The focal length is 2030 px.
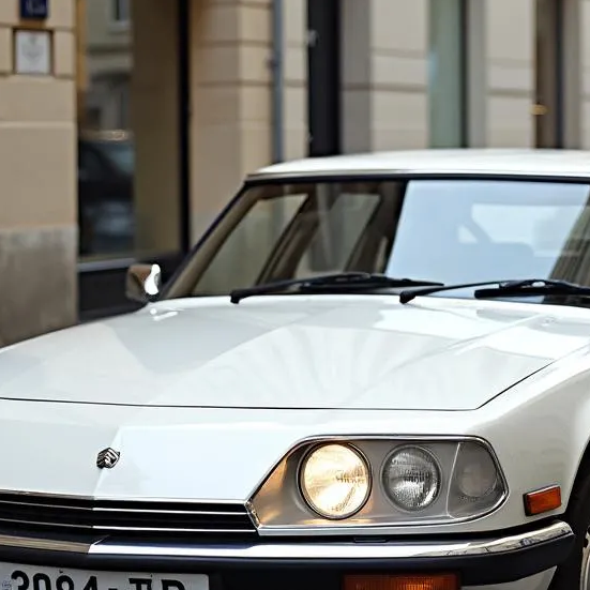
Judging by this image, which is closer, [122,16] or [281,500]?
[281,500]

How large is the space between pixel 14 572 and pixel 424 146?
15.8m

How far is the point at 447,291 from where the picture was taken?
590cm

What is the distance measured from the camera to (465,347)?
515 centimetres

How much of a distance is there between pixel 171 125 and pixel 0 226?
3.80m

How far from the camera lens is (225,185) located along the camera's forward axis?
16988mm

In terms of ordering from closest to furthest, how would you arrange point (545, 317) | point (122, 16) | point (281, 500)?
point (281, 500)
point (545, 317)
point (122, 16)

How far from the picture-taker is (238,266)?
21.3 ft

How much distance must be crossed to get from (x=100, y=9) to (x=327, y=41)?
369 centimetres

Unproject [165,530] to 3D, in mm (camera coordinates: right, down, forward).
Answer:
(-291, 529, 4544)

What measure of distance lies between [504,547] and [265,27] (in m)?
12.9

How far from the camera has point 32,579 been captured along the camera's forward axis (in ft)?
15.3

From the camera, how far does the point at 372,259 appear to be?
6.19m

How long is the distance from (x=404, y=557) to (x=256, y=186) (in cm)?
251

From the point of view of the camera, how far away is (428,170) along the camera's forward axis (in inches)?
250

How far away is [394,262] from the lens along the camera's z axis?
611 centimetres

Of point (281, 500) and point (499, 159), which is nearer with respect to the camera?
point (281, 500)

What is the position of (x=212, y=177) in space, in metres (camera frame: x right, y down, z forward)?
(-0.69, -0.99, 17.04)

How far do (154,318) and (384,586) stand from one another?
1.75 meters

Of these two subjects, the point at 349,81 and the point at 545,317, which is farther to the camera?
the point at 349,81

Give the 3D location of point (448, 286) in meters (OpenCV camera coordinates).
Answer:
(0.45, -0.03, 5.93)

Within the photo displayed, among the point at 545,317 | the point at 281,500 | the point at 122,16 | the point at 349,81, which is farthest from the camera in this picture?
the point at 349,81

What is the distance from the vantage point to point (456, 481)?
4.56 meters
